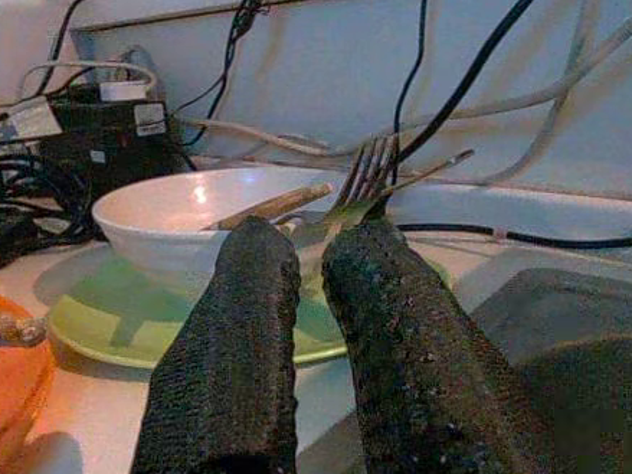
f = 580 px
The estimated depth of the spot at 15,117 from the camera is 0.581 m.
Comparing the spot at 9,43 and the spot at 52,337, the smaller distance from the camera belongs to the spot at 52,337.
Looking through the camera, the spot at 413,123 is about 0.457 m away.
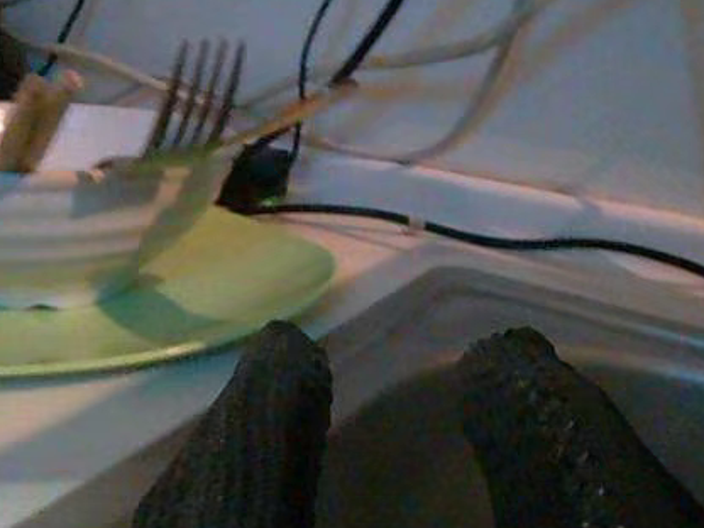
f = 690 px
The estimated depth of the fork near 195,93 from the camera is 0.201 m.
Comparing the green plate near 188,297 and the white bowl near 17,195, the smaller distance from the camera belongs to the white bowl.
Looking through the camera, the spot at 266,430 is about 0.075 m away.
